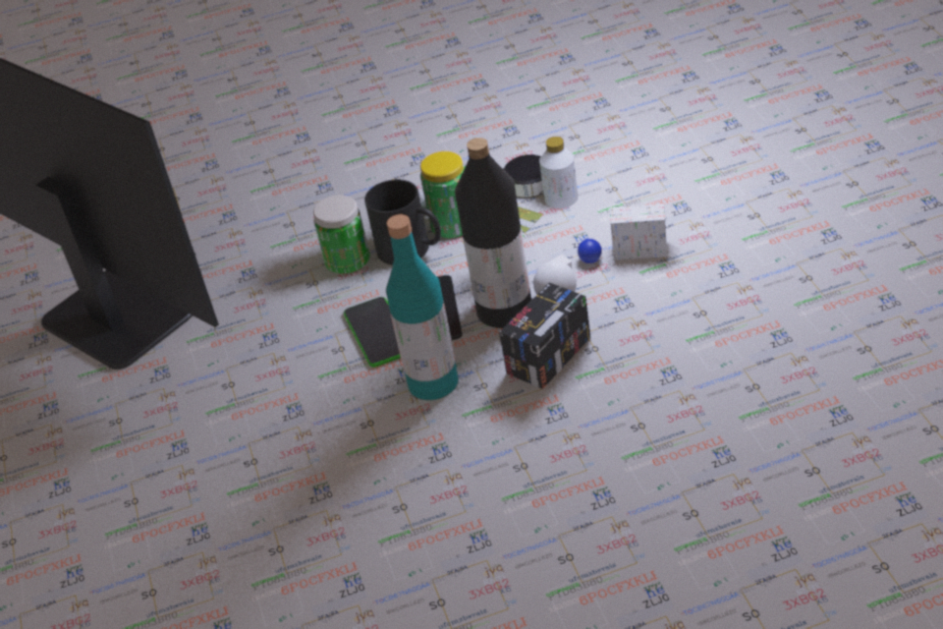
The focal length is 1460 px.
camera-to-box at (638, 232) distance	2.26 meters.
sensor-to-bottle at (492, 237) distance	2.10 meters.
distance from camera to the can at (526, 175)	2.44 meters.
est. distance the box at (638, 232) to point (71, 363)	0.91 meters.
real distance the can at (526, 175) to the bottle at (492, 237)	0.37 meters.
